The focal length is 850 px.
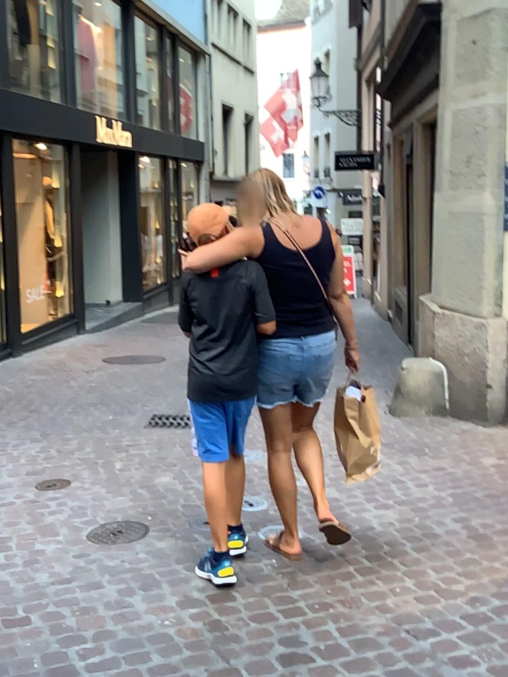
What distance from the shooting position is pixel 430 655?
2.81m

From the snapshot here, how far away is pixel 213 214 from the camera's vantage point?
3346 millimetres

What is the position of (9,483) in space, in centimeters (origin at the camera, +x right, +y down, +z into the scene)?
(-134, 79, 469)

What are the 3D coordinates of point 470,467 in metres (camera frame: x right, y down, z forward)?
(1.20, 0.71, 4.85)

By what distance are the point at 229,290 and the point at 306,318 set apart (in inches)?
13.3

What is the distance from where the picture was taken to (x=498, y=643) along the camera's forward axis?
2.86m

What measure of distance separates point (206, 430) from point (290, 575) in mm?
667

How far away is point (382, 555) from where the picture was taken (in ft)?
12.0

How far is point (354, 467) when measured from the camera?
12.3ft

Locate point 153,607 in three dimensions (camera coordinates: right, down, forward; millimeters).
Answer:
(-368, 979, 3196)

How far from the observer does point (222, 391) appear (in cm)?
337

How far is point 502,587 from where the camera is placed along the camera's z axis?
3.29 meters

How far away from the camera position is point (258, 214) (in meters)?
3.34

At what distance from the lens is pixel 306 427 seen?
364cm

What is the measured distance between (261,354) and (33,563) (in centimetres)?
130
